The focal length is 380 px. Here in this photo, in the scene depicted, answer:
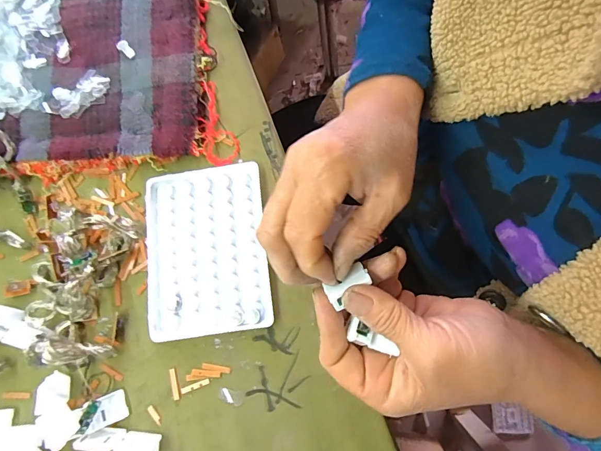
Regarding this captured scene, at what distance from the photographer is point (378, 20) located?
0.266 meters

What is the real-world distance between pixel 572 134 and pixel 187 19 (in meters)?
0.320

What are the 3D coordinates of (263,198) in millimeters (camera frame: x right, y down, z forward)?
(-30, -23, 313)

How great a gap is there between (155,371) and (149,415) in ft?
0.098

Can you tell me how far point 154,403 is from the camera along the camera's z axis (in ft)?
0.951

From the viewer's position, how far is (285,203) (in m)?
0.200

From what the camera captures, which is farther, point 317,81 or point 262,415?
point 317,81

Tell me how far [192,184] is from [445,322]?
8.74 inches

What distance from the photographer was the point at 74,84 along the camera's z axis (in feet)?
1.113

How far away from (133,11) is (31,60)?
0.099 metres

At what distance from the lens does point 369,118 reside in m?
0.212

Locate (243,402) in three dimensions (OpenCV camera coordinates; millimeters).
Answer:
(-40, 126, 280)

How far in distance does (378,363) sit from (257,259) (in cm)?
12.3

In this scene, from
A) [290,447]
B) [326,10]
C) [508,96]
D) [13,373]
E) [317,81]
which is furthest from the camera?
[317,81]

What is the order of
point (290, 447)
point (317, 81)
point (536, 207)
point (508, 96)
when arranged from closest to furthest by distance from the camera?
1. point (508, 96)
2. point (536, 207)
3. point (290, 447)
4. point (317, 81)

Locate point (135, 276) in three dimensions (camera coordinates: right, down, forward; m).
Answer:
(-0.131, 0.040, 0.313)

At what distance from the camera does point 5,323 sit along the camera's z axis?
0.308 m

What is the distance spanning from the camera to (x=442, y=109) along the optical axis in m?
0.257

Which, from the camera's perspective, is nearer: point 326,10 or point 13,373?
point 13,373

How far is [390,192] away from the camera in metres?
0.204

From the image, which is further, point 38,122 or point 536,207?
point 38,122

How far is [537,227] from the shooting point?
0.232m

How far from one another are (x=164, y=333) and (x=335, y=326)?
0.143 m
